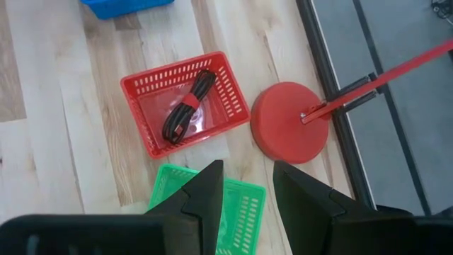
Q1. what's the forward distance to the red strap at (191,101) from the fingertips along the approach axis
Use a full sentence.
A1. The red strap at (191,101) lies ahead of the gripper tips, along the gripper axis, by 0.240 m.

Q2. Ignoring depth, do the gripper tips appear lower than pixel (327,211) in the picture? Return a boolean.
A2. False.

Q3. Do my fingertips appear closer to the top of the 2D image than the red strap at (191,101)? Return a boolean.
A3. False.

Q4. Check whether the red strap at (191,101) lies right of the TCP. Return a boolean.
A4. False

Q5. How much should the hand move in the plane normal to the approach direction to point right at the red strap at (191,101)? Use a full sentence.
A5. Aligning the claw with the red strap at (191,101) in the end effector's frame takes 0.064 m left and 0.027 m down.

